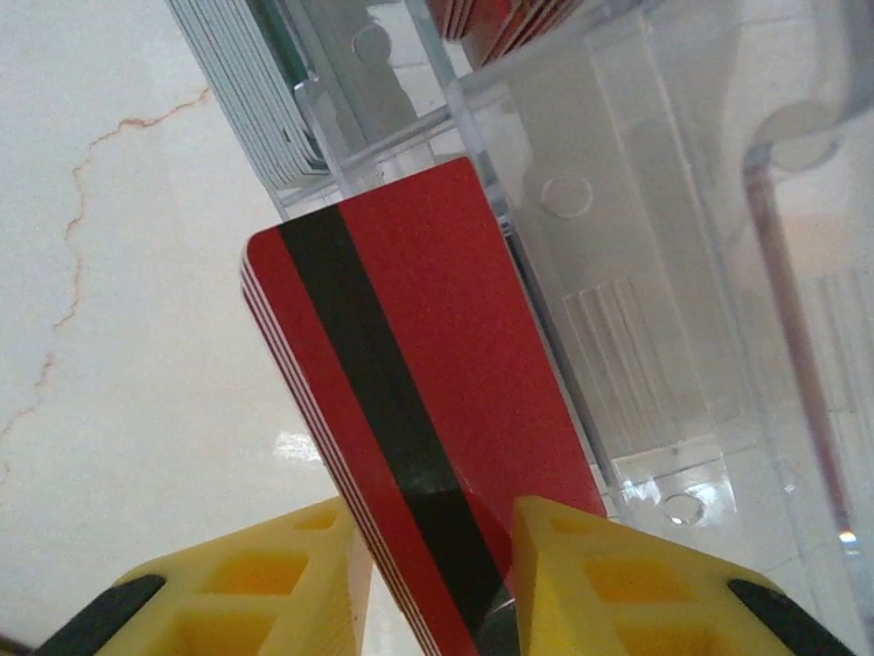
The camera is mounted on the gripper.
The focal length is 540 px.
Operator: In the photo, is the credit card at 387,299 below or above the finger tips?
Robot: above
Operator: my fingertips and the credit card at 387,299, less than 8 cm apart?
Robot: yes
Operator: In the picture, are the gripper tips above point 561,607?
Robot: yes
